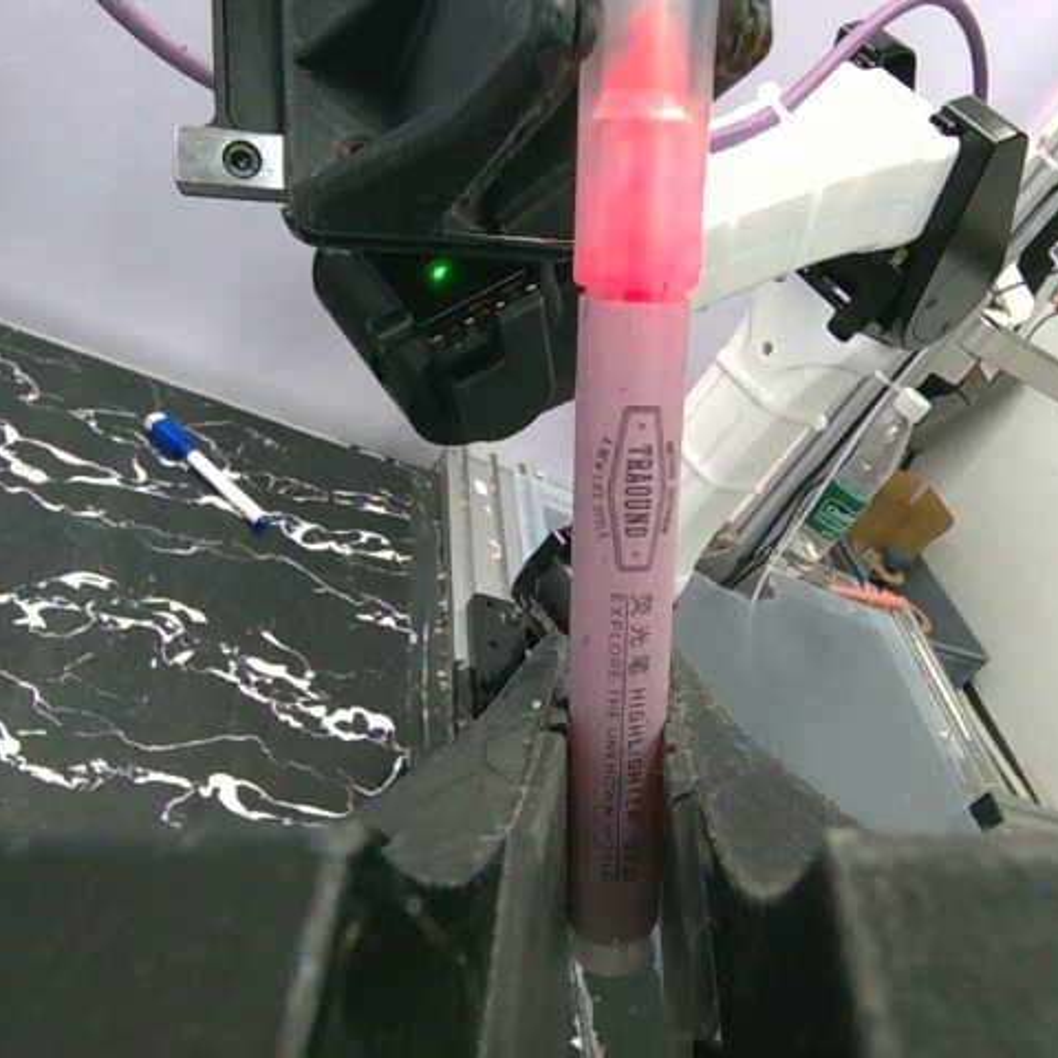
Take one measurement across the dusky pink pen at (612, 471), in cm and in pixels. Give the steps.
True span ≈ 1.1 cm
Edge pixels: (573, 470), (678, 474)
Apparent span = √((678 − 573)² + (474 − 470)²) = 105 px
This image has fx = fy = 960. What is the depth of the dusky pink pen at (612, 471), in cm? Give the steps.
Depth = focal length × true span / apparent span = 960 × 1.1 / 105 = 10.1 cm
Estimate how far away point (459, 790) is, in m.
0.083
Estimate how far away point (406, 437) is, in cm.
80.0
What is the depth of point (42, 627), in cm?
49.2
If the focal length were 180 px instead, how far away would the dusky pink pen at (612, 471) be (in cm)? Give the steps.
Depth = focal length × true span / apparent span = 180 × 1.1 / 105 = 1.9 cm
